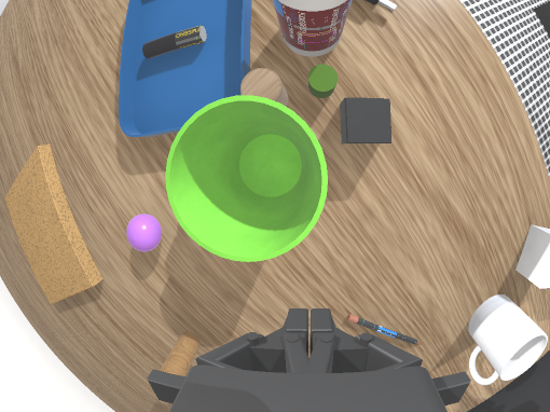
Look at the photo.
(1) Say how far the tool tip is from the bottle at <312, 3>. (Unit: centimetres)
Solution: The gap is 17.0 cm.
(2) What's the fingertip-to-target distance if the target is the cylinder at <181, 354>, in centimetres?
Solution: roughly 23.6 cm
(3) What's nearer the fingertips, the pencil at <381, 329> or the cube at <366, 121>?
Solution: The answer is the cube.
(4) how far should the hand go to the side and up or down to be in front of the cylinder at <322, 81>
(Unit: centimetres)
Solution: Move 1.0 cm right and 13.6 cm up to align with the cylinder at <322, 81>.
